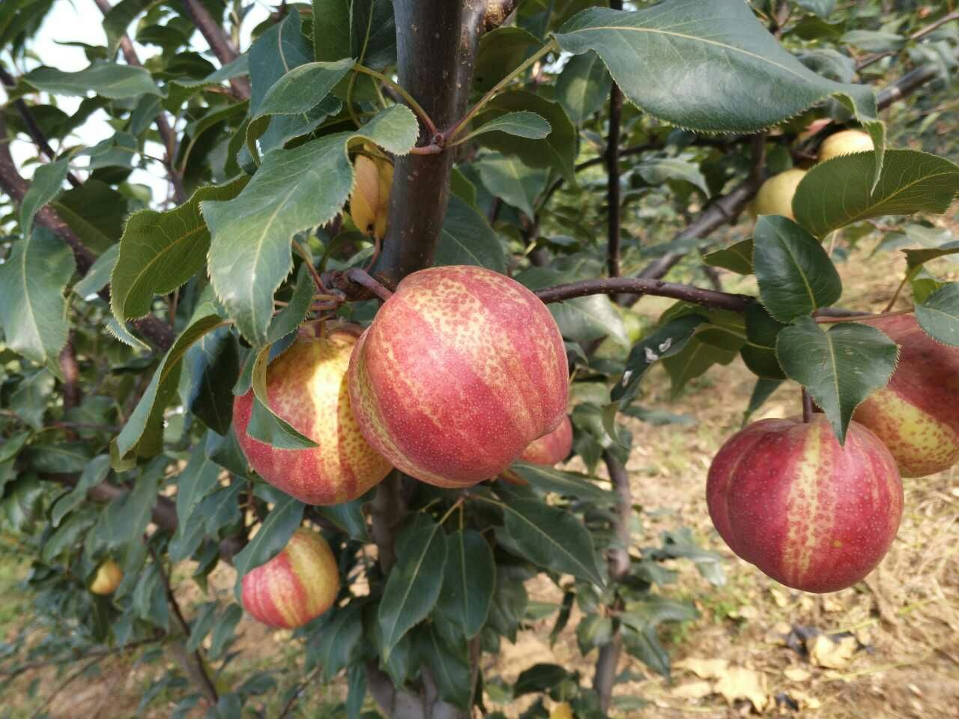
The distance between the camera and the leaf stem located at (500, 88) comes out to 29.3cm.
The estimated distance from the red pear located at (458, 374) to the leaf stem located at (500, 88) is 11.4cm.
Physically, the leaf stem located at (500, 88) is about 5.6cm in length.
